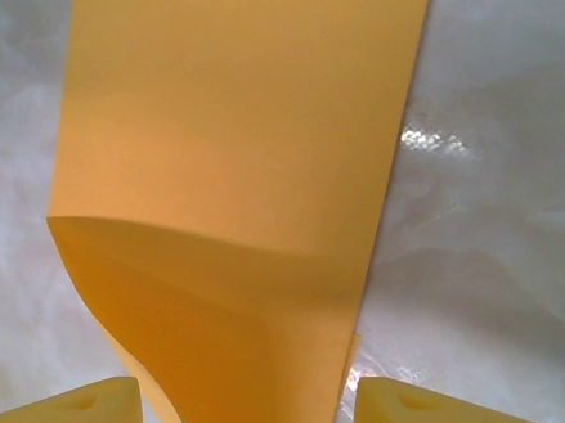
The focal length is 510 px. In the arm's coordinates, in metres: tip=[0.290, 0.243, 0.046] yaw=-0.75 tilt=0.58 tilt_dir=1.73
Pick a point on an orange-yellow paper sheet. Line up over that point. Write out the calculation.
Orange-yellow paper sheet: pixel (247, 27)
Where the gripper would land: (318, 336)
Error right in the image ≈ -0.018 m
Error up in the image ≈ 0.077 m
Image right, in the arm's axes = (cos(yaw), sin(yaw)) = (cos(-0.75), sin(-0.75)) = (0.732, -0.682)
Image up, in the arm's axes = (-sin(yaw), cos(yaw)) = (0.682, 0.732)
Move = error right · image right + error up · image up = -0.018 · (0.732, -0.682) + 0.077 · (0.682, 0.732) = (0.039, 0.069) m
Goal = tip + move = (0.290, 0.243) + (0.039, 0.069) = (0.329, 0.312) m
Length of the move = √(0.039² + 0.069²) = 0.079 m
Lined up to begin with (within 0.02 m)? 0.079 ≥ 0.02, so no
